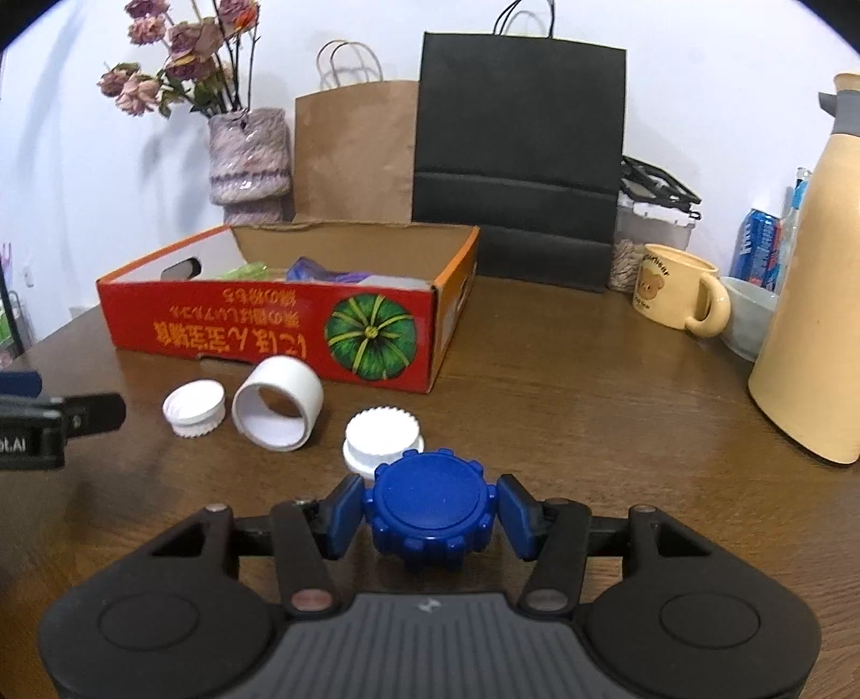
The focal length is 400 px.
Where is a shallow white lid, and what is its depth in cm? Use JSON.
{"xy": [194, 406], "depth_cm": 20.8}
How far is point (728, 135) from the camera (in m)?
0.39
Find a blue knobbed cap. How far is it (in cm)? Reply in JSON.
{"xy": [430, 500], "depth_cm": 13.3}
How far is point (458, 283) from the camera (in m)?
0.29
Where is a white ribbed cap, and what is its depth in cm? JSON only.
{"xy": [382, 436], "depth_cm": 19.5}
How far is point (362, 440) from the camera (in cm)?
19.2
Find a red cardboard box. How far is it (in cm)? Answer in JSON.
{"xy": [242, 328], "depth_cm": 25.5}
